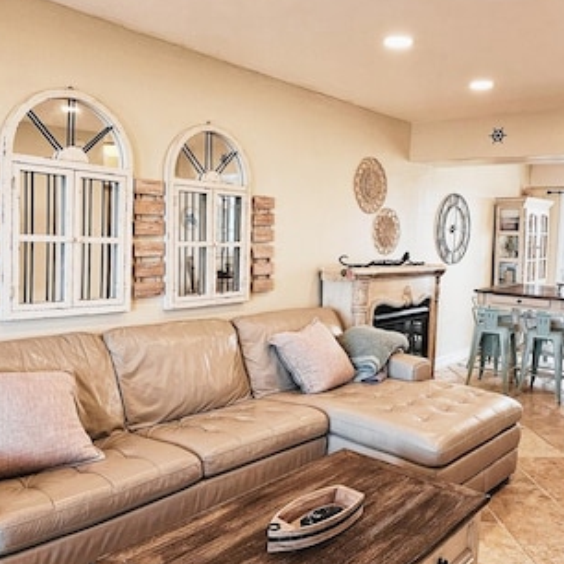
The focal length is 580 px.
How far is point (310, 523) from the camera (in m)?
1.855
